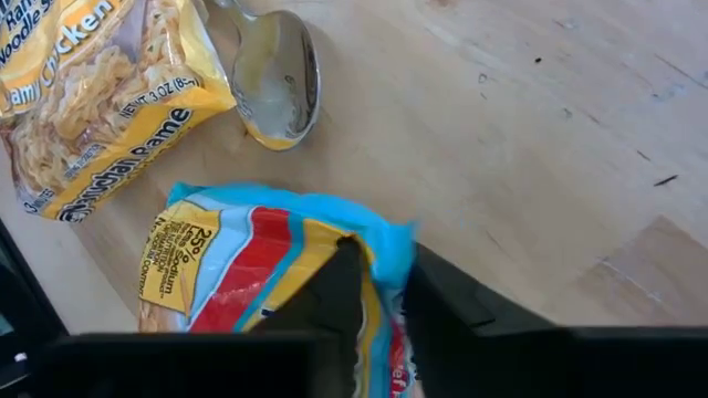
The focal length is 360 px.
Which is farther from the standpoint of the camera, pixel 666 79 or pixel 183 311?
pixel 183 311

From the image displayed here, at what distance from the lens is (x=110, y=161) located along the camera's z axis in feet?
0.47

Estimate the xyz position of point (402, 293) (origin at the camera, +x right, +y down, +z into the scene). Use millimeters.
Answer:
(13, 25, 95)

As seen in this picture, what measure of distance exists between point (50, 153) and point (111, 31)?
0.06 m

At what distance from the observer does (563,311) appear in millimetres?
107

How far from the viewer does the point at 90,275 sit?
0.22 meters

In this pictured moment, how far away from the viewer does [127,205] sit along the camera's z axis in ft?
0.64

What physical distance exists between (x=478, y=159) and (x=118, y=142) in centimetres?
12.9

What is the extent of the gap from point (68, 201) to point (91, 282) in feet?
0.28

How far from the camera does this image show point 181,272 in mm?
126

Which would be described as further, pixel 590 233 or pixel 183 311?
pixel 183 311

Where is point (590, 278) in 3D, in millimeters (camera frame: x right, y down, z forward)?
(69, 23, 103)

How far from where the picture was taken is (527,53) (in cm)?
10.4

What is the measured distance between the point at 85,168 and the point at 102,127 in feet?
0.08

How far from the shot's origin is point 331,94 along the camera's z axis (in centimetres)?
13.4

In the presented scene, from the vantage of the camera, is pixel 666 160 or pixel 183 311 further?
pixel 183 311

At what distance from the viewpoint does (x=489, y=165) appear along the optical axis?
0.11 metres
